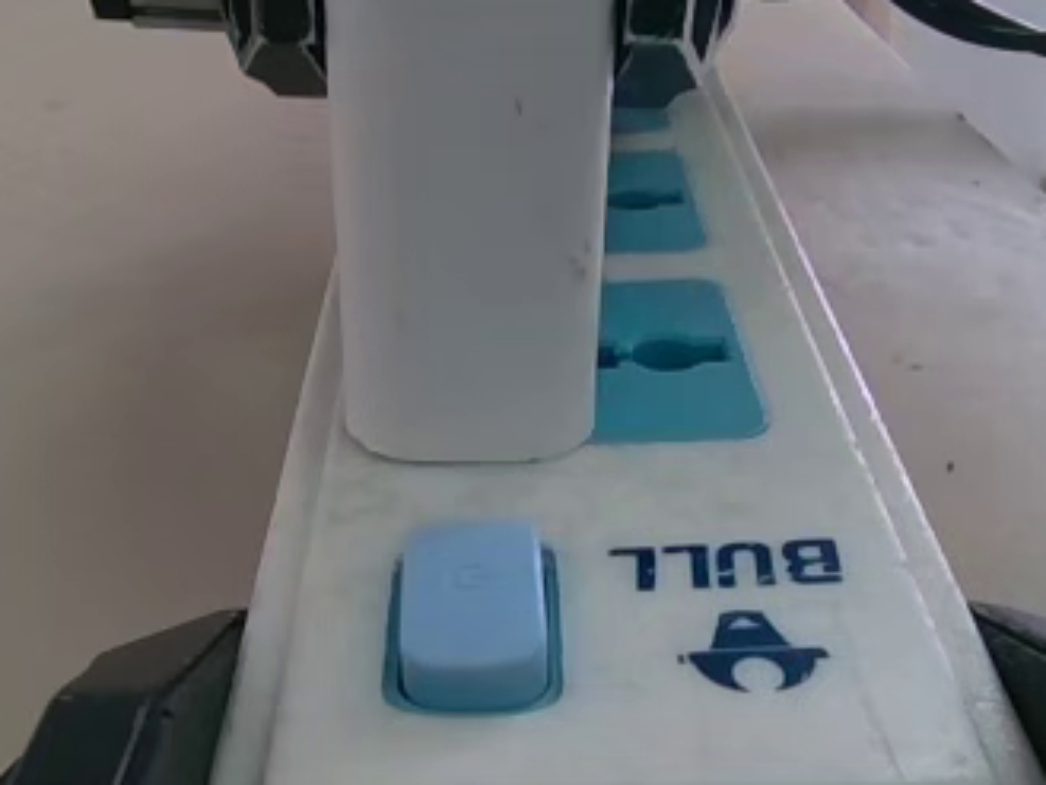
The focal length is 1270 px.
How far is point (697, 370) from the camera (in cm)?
12.6
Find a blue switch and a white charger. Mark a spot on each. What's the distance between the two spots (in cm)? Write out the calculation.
Blue switch: pixel (468, 614), depth ≈ 9.2 cm
White charger: pixel (468, 138), depth ≈ 9.4 cm
Difference in the image plane ≈ 3.6 cm
Depth difference = 9.4 − 9.2 = 0.2 cm
Total distance = √(difference in the image plane² + depth difference²) = √(3.6² + 0.2²) = 3.6 cm
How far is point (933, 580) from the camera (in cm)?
9.9
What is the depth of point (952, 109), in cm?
29.3
